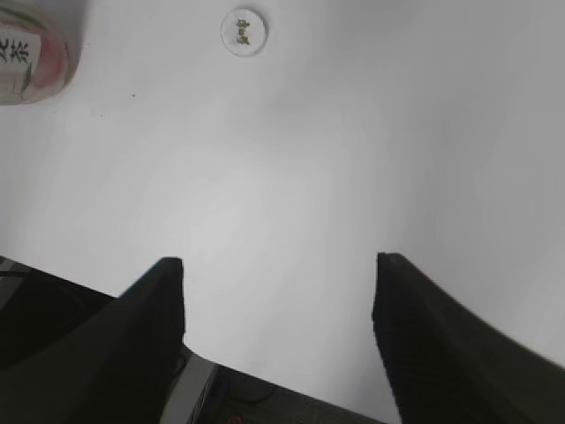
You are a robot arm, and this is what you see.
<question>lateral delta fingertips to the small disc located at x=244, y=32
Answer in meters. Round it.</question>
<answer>0.02 m left</answer>
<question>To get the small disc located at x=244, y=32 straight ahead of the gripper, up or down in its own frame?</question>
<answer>Up</answer>
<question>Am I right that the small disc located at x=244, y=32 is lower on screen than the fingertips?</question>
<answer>No</answer>
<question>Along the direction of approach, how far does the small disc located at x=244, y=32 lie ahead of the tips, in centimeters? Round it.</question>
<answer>About 20 cm</answer>
